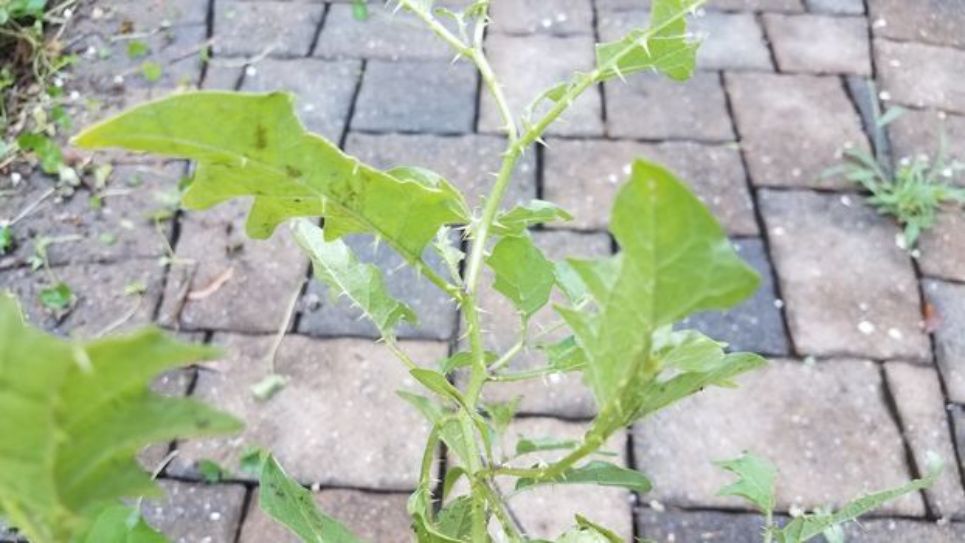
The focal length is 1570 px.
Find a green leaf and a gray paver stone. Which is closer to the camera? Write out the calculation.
Green leaf: at (283, 169), depth ~ 56.9 cm
Gray paver stone: at (787, 432), depth ~ 112.9 cm
Depths: 56.9 < 112.9
Closer to the camera: green leaf
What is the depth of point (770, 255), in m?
1.276
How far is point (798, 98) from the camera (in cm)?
143.8
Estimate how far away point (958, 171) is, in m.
1.362
